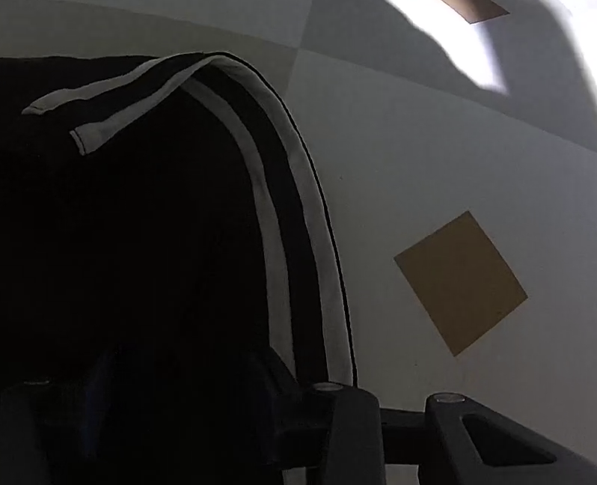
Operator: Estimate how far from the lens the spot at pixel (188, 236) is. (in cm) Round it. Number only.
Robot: 14
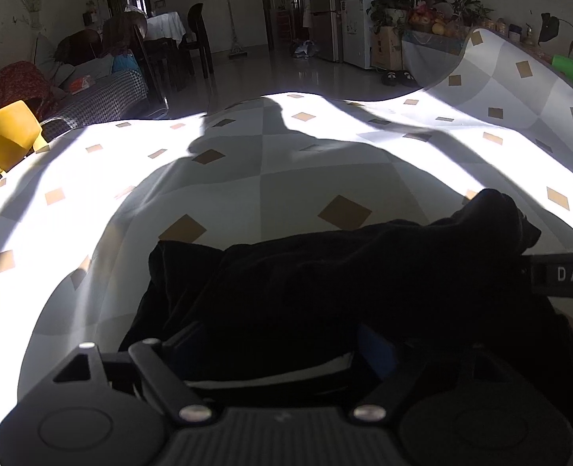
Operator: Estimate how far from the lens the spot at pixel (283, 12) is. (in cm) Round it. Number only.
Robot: 358
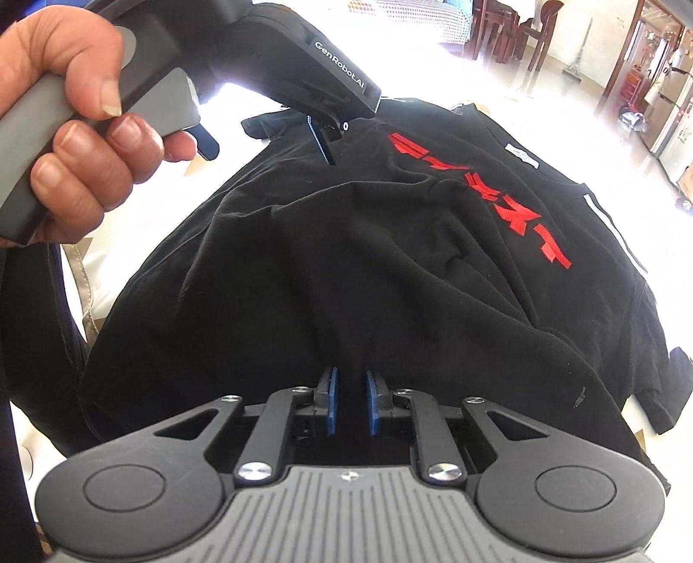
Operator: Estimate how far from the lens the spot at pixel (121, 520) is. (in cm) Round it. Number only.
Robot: 4
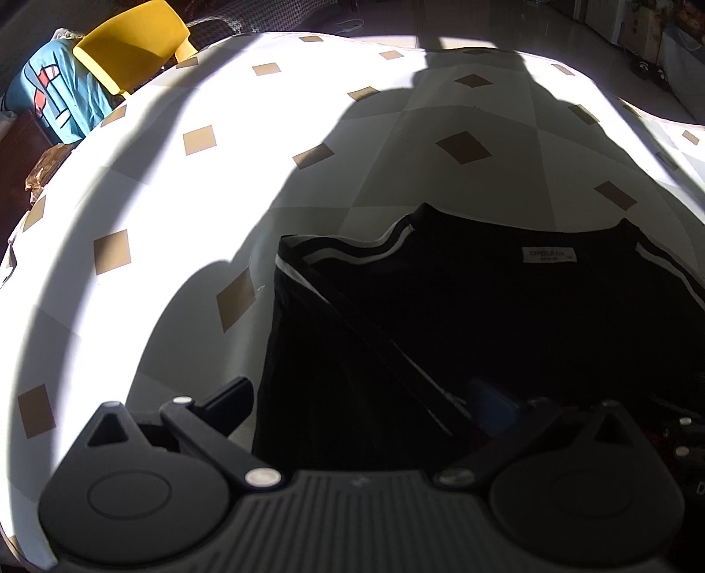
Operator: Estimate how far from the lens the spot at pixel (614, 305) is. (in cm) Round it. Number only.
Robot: 17
